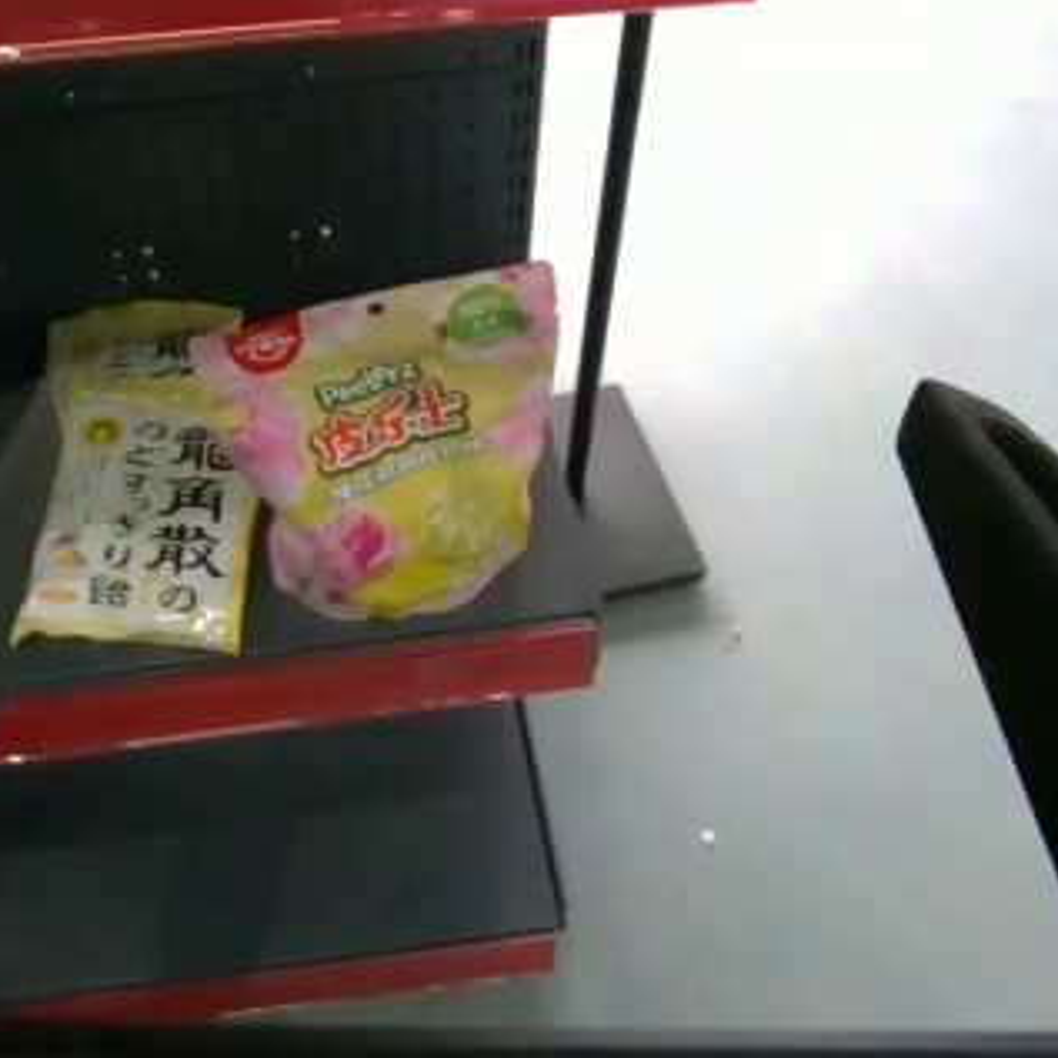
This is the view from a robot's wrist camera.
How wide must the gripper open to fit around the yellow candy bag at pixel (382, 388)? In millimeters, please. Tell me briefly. Side to side, the width of the yellow candy bag at pixel (382, 388) is about 152mm.
